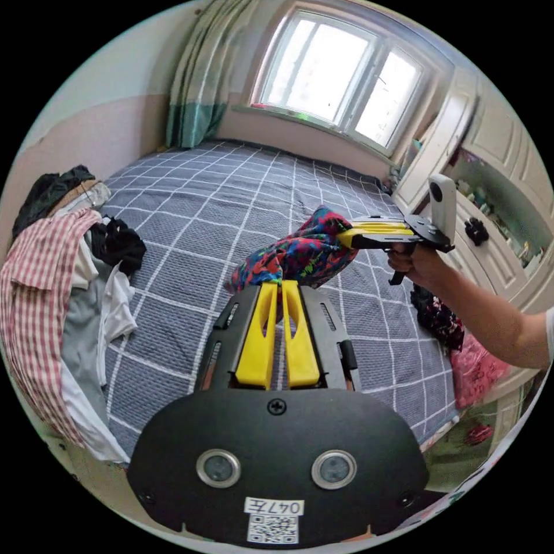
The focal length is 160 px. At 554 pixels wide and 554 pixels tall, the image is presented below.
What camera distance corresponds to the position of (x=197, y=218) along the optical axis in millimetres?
495

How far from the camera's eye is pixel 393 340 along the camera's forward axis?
16.35 inches

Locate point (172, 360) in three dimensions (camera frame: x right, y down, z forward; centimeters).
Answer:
(-20.4, 16.2, 25.5)

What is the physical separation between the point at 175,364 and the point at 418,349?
72.1cm

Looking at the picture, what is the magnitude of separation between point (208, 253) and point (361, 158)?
1.599 metres

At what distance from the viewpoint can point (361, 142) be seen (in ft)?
3.490

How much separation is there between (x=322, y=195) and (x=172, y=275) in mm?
868

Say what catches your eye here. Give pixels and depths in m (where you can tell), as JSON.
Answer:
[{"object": "colorful short sleeve", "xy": [297, 256]}, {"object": "bed", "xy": [242, 189], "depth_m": 0.675}]

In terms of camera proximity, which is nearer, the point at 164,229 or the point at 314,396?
the point at 314,396

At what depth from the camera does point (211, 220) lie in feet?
1.669

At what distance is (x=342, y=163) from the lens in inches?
48.50

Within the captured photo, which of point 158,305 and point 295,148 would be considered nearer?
point 158,305

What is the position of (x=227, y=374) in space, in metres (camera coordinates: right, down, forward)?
(-0.021, 0.041, 0.061)

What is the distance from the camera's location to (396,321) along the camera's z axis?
45.8 centimetres

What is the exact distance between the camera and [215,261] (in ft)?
1.367

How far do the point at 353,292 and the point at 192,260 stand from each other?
487 millimetres

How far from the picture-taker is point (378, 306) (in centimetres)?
47.9

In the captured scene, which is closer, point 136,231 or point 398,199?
point 136,231
